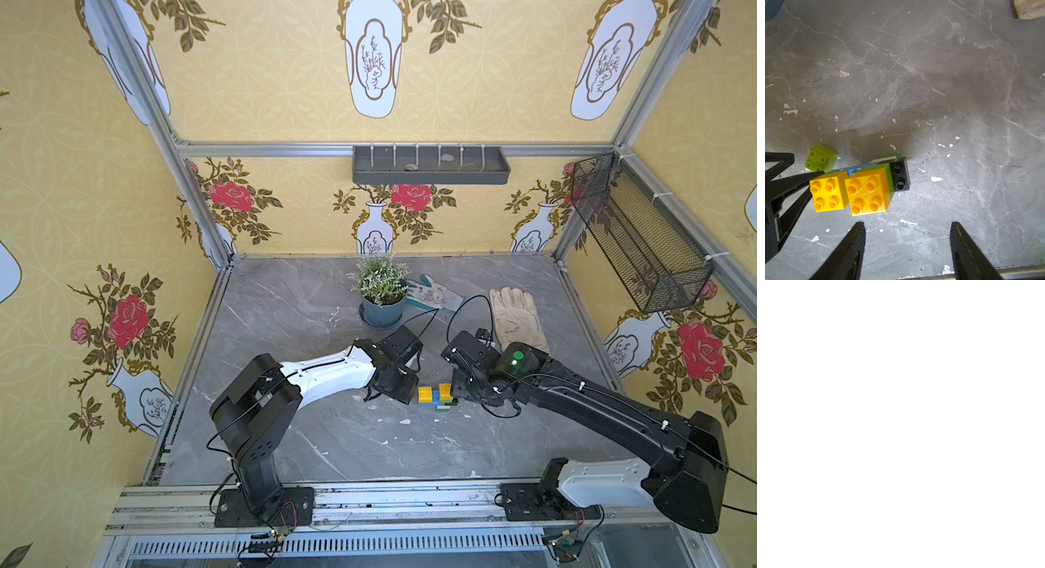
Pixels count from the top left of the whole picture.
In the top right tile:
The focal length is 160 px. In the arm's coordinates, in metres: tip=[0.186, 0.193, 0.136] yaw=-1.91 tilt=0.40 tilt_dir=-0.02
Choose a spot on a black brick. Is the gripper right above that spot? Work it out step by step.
Black brick: at (901, 176)
Going straight down, the gripper lands at: (918, 169)
Offset right in the picture ≈ -0.017 m
Offset up in the picture ≈ 0.005 m, ignoring height (the point only appears below the landing spot because of the viewpoint)
Picture right, in the arm's axes = (cos(yaw), sin(yaw)) = (cos(-1.91), sin(-1.91)) = (-0.333, -0.943)
Picture up, in the arm's axes = (-sin(yaw), cos(yaw)) = (0.943, -0.333)
Move = offset right · picture right + offset up · picture up = -0.017 · (-0.333, -0.943) + 0.005 · (0.943, -0.333) = (0.010, 0.014) m
Goal = tip + move = (0.186, 0.193) + (0.010, 0.014) = (0.196, 0.207) m
Length of the move = √(0.010² + 0.014²) = 0.017 m
Lined up (within 0.02 m)? 0.017 < 0.02, so yes
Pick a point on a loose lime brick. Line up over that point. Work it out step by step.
Loose lime brick: at (820, 159)
Going straight down, the gripper lands at: (918, 169)
Offset right in the picture ≈ -0.134 m
Offset up in the picture ≈ 0.015 m
Picture right, in the arm's axes = (cos(yaw), sin(yaw)) = (cos(-1.91), sin(-1.91)) = (-0.333, -0.943)
Picture up, in the arm's axes = (-sin(yaw), cos(yaw)) = (0.943, -0.333)
Move = offset right · picture right + offset up · picture up = -0.134 · (-0.333, -0.943) + 0.015 · (0.943, -0.333) = (0.059, 0.121) m
Goal = tip + move = (0.186, 0.193) + (0.059, 0.121) = (0.245, 0.314) m
Length of the move = √(0.059² + 0.121²) = 0.135 m
Already lined up (within 0.02 m)? 0.135 ≥ 0.02, so no
